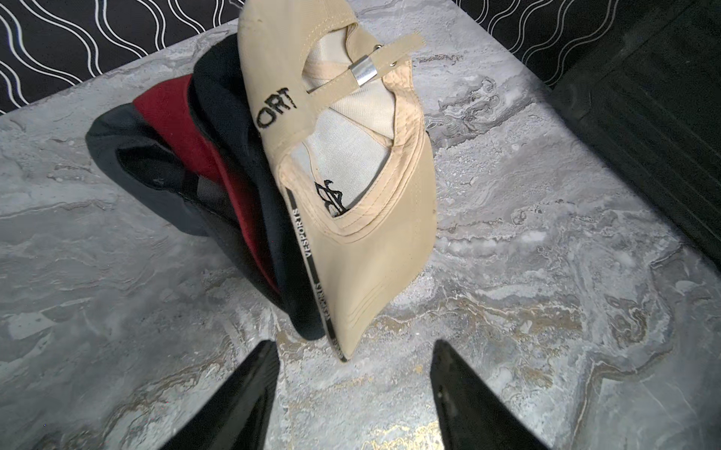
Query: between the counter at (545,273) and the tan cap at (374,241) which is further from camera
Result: The counter
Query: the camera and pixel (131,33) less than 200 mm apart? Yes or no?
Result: No
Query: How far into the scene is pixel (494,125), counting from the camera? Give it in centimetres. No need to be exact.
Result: 34 cm
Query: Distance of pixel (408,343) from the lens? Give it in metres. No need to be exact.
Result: 0.24 m
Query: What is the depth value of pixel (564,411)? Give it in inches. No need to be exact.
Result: 9 in
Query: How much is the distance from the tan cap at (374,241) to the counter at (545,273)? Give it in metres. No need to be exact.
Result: 0.21 m
